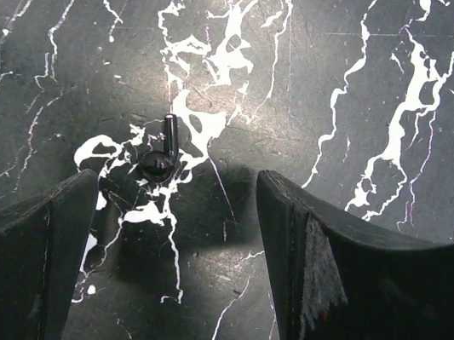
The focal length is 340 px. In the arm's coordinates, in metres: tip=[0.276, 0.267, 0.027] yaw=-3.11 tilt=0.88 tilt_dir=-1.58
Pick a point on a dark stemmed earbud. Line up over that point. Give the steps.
Dark stemmed earbud: at (157, 164)
Where the gripper would land: (175, 173)
Offset right in the picture ≈ -0.010 m
Offset up in the picture ≈ 0.004 m
Picture right, in the arm's axes = (cos(yaw), sin(yaw)) = (cos(-3.11), sin(-3.11)) = (-1.000, -0.032)
Picture up, in the arm's axes = (-sin(yaw), cos(yaw)) = (0.032, -1.000)
Move = offset right × picture right + offset up × picture up = -0.010 × (-1.000, -0.032) + 0.004 × (0.032, -1.000) = (0.010, -0.004) m
Target = tip + move = (0.276, 0.267) + (0.010, -0.004) = (0.286, 0.263) m
Length of the move = √(0.010² + (-0.004)²) = 0.011 m
Lined up already (within 0.02 m)? 0.011 < 0.02, so yes
